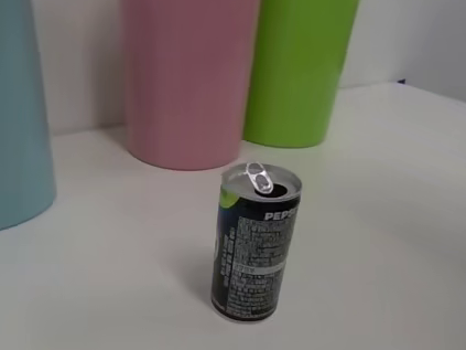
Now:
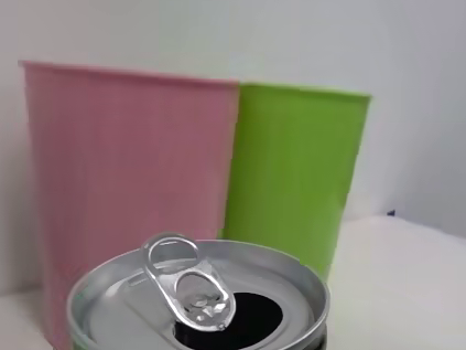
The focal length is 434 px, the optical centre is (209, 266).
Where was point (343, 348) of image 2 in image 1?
[336, 162]
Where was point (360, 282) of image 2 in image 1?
[360, 127]
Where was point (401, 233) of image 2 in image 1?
[406, 96]
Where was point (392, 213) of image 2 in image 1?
[403, 81]
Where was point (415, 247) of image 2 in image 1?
[414, 106]
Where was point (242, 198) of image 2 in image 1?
[267, 48]
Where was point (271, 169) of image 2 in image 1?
[288, 23]
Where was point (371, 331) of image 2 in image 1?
[359, 154]
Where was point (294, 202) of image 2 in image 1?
[305, 50]
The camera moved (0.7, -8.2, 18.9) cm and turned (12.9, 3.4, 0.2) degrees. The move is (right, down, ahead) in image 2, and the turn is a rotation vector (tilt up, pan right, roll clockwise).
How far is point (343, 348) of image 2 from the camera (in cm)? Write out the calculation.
Same point in image 1: (336, 162)
Lens distortion: small
Corrected for the turn = (336, 162) rotated by (-12.9, -3.4, -0.2) degrees = (305, 262)
Disparity in y = 262 - 348 = -86 px
Pixels from centre = 262 - 266 = -4 px
Depth = (focal length · move down - pixels from centre · move ahead) / disparity = (434 · (-8.2) - (-4) · 18.9) / (-86) = (-3558.8 - (-75.6)) / (-86) = -3483.2 / (-86) = 40.5 cm
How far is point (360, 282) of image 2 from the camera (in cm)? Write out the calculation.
Same point in image 1: (360, 127)
Lens distortion: small
Corrected for the turn = (360, 127) rotated by (-12.9, -3.4, -0.2) degrees = (325, 230)
Disparity in y = 230 - 282 = -52 px
Pixels from centre = 230 - 266 = -36 px
Depth = (focal length · move down - pixels from centre · move ahead) / disparity = (434 · (-8.2) - (-36) · 18.9) / (-52) = (-3558.8 - (-680.4)) / (-52) = -2878.4 / (-52) = 55.4 cm
